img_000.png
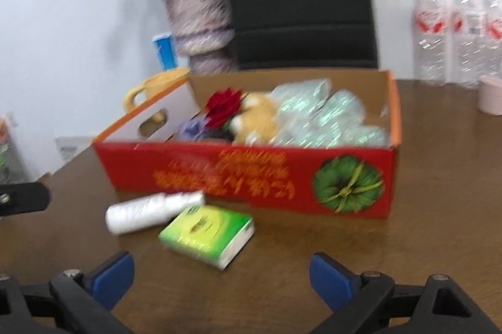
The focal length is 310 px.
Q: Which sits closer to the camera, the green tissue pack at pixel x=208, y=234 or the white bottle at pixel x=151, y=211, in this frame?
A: the green tissue pack
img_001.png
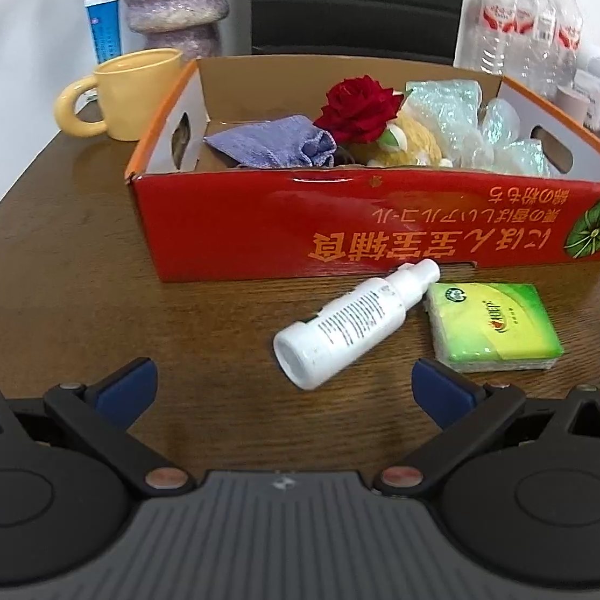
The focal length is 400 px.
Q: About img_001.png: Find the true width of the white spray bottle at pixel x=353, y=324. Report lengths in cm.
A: 2.7 centimeters
